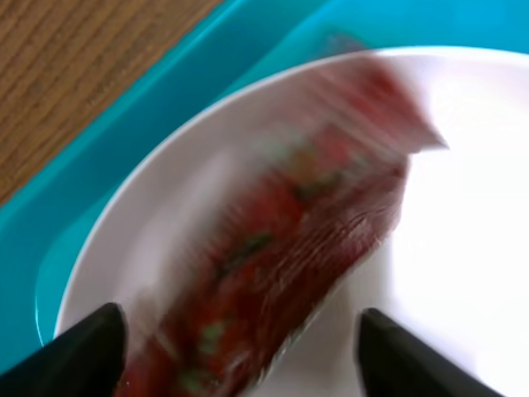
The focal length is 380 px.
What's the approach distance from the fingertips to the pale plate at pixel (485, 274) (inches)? Projected onto the approach axis, the distance from the fingertips to the pale plate at pixel (485, 274) comes to 0.4 inches.
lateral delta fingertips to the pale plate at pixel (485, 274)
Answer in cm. Centering the tool tip on the pale plate at pixel (485, 274) calls for a sideways translation of 6.7 centimetres right.
